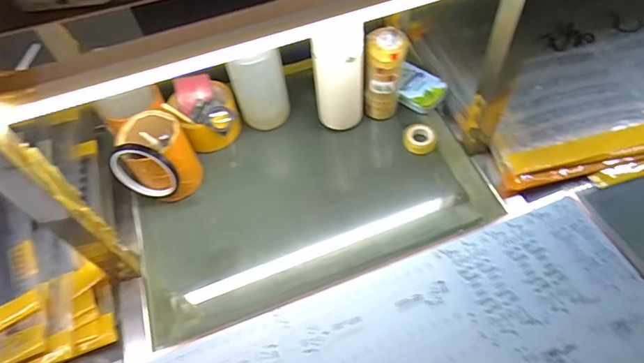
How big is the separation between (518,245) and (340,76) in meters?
0.309

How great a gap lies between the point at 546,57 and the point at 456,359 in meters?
0.456

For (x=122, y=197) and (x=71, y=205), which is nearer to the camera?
(x=71, y=205)

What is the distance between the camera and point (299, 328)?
0.487m

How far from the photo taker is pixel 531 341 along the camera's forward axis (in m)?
0.475

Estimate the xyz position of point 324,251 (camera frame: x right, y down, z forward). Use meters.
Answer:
(0.003, 0.090, 0.560)

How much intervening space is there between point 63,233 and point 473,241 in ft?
1.505

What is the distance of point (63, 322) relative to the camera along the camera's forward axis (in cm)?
50.6

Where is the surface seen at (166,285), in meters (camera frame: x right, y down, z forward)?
(-0.195, 0.130, 0.546)

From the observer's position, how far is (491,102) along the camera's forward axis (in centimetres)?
53.2

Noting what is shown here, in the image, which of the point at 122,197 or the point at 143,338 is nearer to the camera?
the point at 143,338

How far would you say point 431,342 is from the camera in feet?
1.573

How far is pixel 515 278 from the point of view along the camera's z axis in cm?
51.0

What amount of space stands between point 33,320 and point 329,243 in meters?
0.359

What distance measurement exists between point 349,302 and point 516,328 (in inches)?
7.38

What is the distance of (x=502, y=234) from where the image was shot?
1.765 ft

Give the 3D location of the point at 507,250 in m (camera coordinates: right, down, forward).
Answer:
(0.225, 0.084, 0.528)

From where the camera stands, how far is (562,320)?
1.583ft

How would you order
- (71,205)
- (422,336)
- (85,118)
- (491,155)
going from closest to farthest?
(71,205) < (422,336) < (491,155) < (85,118)

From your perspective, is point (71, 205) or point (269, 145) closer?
point (71, 205)

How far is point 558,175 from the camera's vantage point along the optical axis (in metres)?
0.585

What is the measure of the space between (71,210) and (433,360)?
15.85 inches

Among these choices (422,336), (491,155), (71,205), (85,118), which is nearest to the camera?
(71,205)
